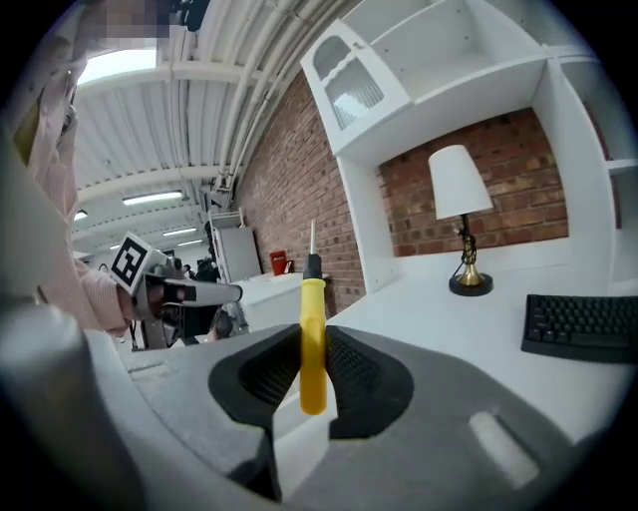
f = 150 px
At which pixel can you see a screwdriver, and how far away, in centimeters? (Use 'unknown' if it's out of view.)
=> column 311, row 340, 10 centimetres
